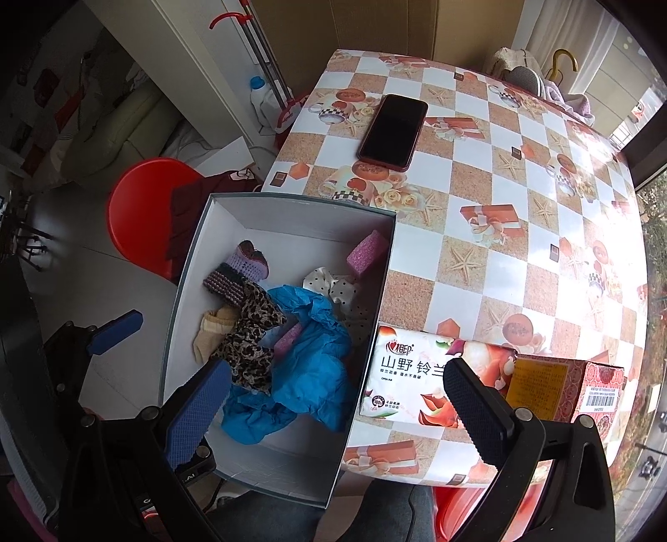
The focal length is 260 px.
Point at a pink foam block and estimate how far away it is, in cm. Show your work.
Position in the image: (371, 249)
Edge pixels: (351, 267), (384, 237)
Size in the image = sqrt((384 - 351)^2 + (267 - 237)^2) = 45 px
Actual size ≈ 4.3 cm
Depth = focal length * actual size / size in the image = 260 * 4.3 / 45 = 24.8 cm
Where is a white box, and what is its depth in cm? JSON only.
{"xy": [302, 234], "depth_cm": 31.9}
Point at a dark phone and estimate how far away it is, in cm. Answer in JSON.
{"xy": [390, 141], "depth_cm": 32.9}
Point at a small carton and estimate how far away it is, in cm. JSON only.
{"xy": [536, 392], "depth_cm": 17.9}
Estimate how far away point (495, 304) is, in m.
0.281
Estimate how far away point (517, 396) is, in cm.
20.8
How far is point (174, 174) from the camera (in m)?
0.556
